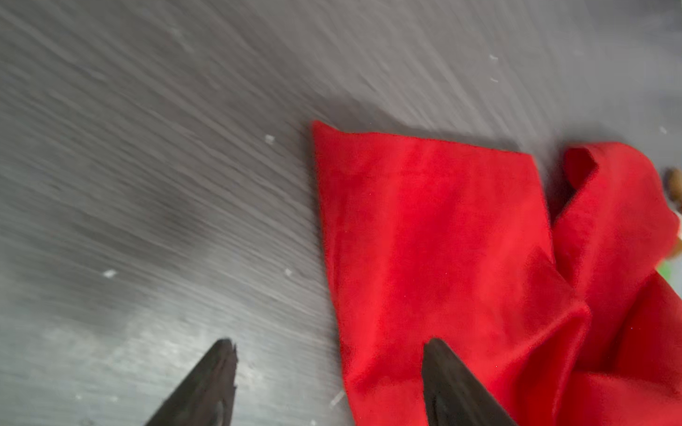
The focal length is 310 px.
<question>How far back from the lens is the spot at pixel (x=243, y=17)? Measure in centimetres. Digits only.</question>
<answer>11.1</answer>
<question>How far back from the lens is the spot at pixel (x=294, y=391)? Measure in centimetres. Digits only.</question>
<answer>16.3</answer>
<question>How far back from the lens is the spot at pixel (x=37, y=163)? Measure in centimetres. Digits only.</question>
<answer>8.8</answer>
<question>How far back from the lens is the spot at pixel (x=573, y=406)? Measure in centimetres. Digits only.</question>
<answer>22.9</answer>
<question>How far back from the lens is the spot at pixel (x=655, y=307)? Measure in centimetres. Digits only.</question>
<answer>27.6</answer>
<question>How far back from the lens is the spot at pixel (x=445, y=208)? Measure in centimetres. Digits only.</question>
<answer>18.0</answer>
